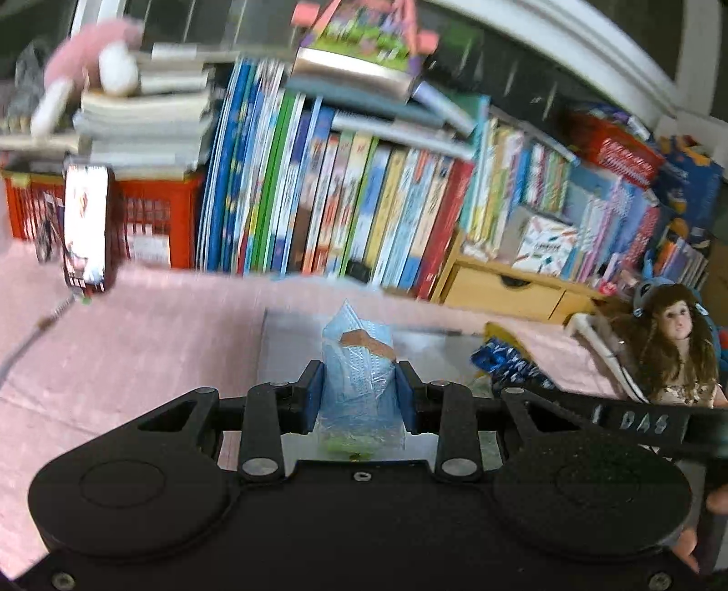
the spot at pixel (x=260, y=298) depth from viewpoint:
43 cm
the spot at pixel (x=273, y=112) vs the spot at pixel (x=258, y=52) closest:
The spot at pixel (x=273, y=112)
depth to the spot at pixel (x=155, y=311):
35 cm
